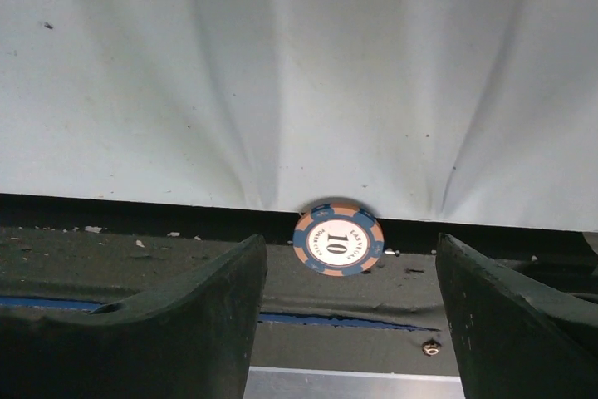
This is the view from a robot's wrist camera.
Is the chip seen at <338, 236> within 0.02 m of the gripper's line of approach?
Yes.
